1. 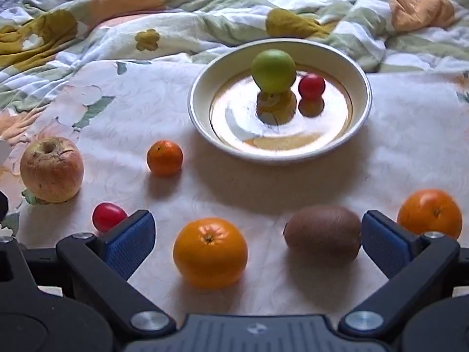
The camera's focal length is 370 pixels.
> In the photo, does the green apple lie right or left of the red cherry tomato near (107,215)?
Right.
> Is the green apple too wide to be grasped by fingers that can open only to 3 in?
No.
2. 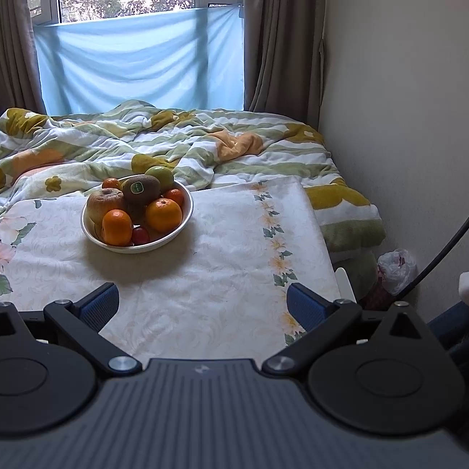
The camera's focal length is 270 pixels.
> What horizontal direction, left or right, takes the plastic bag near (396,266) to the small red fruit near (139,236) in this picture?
Left.
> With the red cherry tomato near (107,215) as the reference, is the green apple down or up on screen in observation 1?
Up.
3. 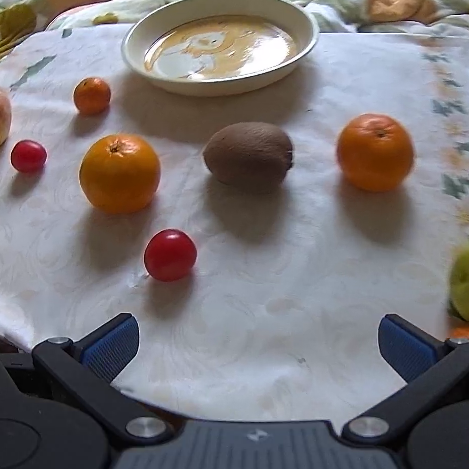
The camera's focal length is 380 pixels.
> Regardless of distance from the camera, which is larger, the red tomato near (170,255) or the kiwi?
The kiwi.
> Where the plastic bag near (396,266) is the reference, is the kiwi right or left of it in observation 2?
Left.
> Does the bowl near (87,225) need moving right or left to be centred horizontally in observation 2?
Right.
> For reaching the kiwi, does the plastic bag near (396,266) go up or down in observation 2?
Up.
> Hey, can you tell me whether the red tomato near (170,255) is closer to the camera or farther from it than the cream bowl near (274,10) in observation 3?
Closer.
